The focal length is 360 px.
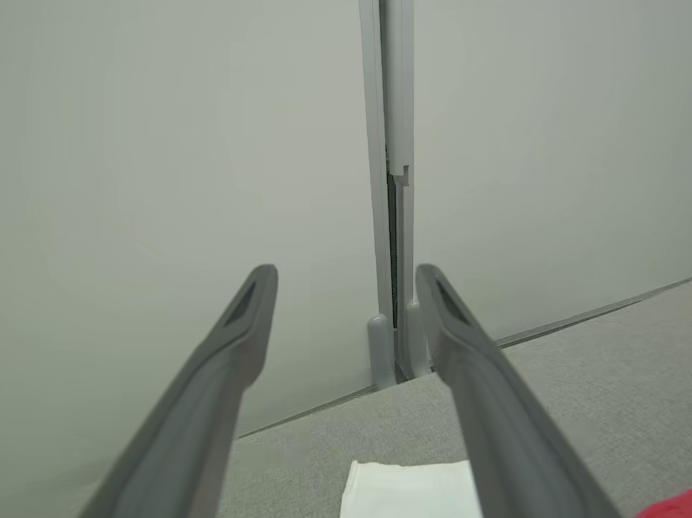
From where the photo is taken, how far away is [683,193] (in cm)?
81.2

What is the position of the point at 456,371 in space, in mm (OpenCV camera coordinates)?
(24, 24, 74)

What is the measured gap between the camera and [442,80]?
0.571 metres

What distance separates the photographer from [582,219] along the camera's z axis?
2.485 ft

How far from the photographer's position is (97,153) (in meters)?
0.477

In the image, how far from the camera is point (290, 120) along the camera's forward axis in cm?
52.4

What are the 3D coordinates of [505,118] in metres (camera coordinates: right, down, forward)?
(0.281, -0.247, 0.623)

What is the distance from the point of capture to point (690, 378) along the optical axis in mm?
318

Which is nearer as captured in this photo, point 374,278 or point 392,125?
point 392,125

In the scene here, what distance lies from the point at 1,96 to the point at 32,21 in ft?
0.315

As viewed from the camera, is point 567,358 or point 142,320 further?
point 142,320

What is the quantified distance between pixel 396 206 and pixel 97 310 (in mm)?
512

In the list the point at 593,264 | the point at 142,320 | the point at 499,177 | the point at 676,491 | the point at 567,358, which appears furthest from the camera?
the point at 593,264

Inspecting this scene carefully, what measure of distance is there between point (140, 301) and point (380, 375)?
45.9 cm

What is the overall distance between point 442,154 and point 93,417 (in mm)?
757

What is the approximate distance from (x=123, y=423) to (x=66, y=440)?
0.098 m

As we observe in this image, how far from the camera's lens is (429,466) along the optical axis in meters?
0.268

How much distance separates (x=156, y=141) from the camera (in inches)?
19.29

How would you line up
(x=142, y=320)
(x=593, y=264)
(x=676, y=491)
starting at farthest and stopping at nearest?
(x=593, y=264) > (x=142, y=320) > (x=676, y=491)

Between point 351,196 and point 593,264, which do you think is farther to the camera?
point 593,264

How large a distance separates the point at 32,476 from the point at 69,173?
0.563 meters

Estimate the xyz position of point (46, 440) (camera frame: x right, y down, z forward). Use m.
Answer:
(-0.518, 0.315, 0.599)

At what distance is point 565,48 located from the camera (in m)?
0.601
